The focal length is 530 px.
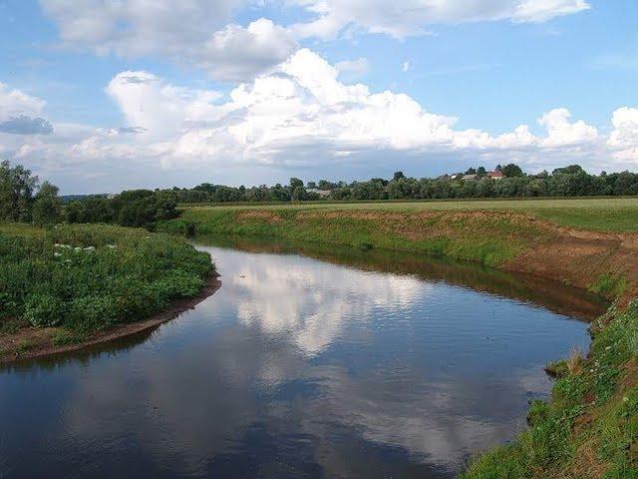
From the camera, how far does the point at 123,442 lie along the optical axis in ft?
41.7

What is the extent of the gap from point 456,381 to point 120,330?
13.7 metres

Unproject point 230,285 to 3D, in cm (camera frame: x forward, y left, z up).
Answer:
(3328, 549, -288)

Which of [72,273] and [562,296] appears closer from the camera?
[72,273]

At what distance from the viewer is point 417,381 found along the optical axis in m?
16.2

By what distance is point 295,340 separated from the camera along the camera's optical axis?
2077 centimetres

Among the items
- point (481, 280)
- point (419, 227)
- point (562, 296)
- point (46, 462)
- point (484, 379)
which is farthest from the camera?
point (419, 227)

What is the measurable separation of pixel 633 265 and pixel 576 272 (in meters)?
4.35

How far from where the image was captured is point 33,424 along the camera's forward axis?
544 inches

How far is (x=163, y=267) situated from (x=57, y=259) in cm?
598

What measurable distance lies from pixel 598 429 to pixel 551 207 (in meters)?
40.7

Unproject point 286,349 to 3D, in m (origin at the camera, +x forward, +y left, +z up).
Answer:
(19.64, 1.19, -4.04)

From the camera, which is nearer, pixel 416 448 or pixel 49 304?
pixel 416 448

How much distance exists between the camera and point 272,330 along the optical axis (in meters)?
22.3

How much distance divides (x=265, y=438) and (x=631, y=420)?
774 cm

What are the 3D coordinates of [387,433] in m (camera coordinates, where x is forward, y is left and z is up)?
(12.91, -1.65, -4.68)

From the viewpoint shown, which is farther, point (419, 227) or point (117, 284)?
point (419, 227)

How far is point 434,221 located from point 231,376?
37599 millimetres

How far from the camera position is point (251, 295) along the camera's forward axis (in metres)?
30.0

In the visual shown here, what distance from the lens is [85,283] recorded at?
23734mm

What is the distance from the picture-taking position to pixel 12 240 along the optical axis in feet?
96.7

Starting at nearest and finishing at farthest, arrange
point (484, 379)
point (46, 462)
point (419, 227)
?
point (46, 462) → point (484, 379) → point (419, 227)

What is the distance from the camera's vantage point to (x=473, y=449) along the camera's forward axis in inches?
473
